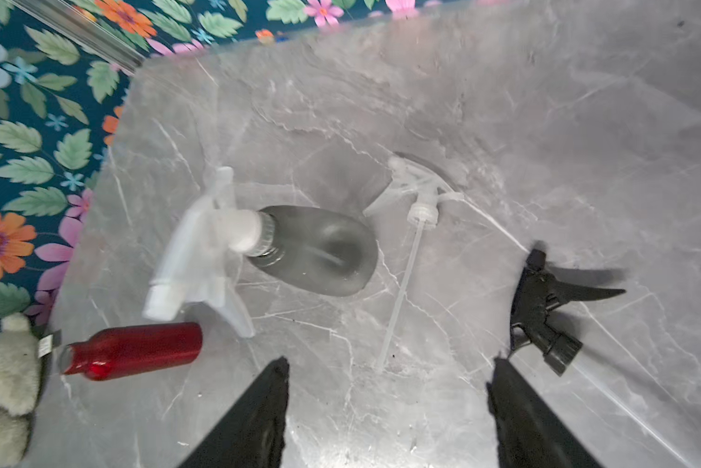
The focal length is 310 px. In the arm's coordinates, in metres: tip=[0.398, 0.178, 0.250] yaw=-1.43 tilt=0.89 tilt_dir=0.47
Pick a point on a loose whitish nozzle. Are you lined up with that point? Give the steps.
Loose whitish nozzle: pixel (420, 204)
Spot straight below the gripper: (469, 343)
Error right in the picture: about -0.036 m
Error up in the picture: about 0.125 m
Picture right, in the arm's axes = (cos(yaw), sin(yaw)) = (cos(-1.43), sin(-1.43)) = (0.140, -0.990)
Picture up, in the arm's axes = (-sin(yaw), cos(yaw)) = (0.990, 0.140)
Move = error right * picture right + error up * picture up = -0.036 * (0.140, -0.990) + 0.125 * (0.990, 0.140) = (0.119, 0.053) m
New position = tip + move = (0.398, 0.178) + (0.119, 0.053) = (0.517, 0.231) m
Distance to move = sqrt(0.119^2 + 0.053^2) = 0.130 m
Lined up (within 0.02 m)? 0.130 >= 0.02, so no
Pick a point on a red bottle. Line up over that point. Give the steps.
Red bottle: pixel (129, 348)
Spot straight below the gripper: (469, 343)
Error right in the picture: about -0.341 m
Error up in the picture: about -0.010 m
Picture right, in the arm's axes = (cos(yaw), sin(yaw)) = (cos(-1.43), sin(-1.43)) = (0.140, -0.990)
Picture up, in the arm's axes = (-sin(yaw), cos(yaw)) = (0.990, 0.140)
Move = error right * picture right + error up * picture up = -0.341 * (0.140, -0.990) + (-0.010) * (0.990, 0.140) = (-0.058, 0.336) m
New position = tip + move = (0.398, 0.178) + (-0.058, 0.336) = (0.340, 0.514) m
Distance to move = sqrt((-0.058)^2 + 0.336^2) = 0.341 m
Lined up already (within 0.02 m)? 0.341 >= 0.02, so no
